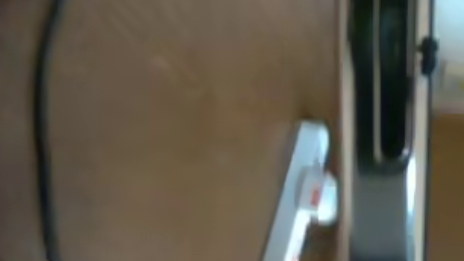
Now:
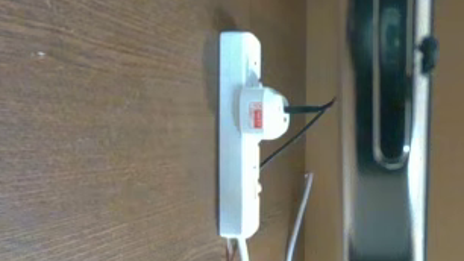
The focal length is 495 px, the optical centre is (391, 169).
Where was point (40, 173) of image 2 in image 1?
[163, 177]
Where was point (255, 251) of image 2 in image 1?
out of view
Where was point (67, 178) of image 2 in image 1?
[176, 189]
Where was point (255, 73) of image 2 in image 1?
[321, 161]
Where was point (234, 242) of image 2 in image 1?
out of view
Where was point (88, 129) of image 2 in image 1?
[200, 159]
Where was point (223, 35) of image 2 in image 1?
[304, 123]
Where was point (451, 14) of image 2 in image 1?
out of view
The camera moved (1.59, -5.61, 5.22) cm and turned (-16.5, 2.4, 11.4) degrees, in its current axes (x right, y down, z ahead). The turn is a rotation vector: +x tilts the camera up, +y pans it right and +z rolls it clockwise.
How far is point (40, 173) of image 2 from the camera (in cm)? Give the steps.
Same point in image 1: (163, 177)
Lens distortion: too large to triangulate
Depth ≈ 25.1 cm
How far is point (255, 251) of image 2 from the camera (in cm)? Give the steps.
Same point in image 1: out of view, so can't triangulate
Depth ≈ 60.4 cm
